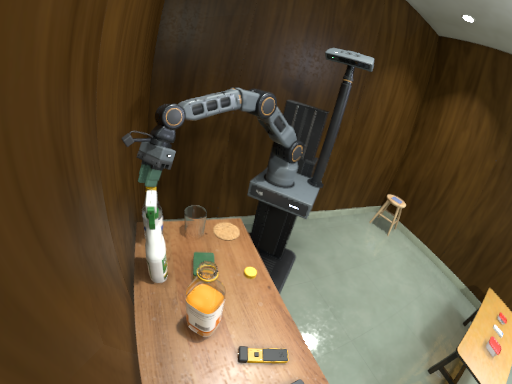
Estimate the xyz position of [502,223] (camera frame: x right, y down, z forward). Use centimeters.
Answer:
(262.0, 33.5, 134.1)

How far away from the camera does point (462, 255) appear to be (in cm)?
178.9

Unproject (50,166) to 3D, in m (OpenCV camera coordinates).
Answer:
(-0.192, -0.024, 0.148)

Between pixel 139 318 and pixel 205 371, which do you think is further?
pixel 139 318

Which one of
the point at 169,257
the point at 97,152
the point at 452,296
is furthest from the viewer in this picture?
the point at 452,296

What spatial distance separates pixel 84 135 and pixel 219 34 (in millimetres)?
1390

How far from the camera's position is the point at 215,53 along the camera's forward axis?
1300 mm

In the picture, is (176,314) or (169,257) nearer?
(176,314)

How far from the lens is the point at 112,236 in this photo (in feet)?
1.335

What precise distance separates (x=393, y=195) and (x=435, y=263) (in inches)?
42.78

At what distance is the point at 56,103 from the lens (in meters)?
0.145

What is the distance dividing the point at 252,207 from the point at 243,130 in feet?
2.504

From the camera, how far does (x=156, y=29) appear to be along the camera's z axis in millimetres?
960

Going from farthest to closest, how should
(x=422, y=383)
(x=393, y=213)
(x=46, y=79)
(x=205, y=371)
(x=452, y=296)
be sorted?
(x=393, y=213) → (x=452, y=296) → (x=422, y=383) → (x=205, y=371) → (x=46, y=79)

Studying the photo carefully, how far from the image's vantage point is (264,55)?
141.6cm

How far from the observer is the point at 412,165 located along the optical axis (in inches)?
98.68

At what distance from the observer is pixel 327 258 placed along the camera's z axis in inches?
78.11

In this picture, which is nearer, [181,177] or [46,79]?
[46,79]

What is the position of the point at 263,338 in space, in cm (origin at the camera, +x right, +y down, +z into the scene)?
(1.9, 37.4, 49.3)

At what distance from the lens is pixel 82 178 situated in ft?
0.790

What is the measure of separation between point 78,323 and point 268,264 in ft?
4.480

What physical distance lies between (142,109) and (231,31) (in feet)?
2.722

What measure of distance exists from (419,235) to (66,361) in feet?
10.797
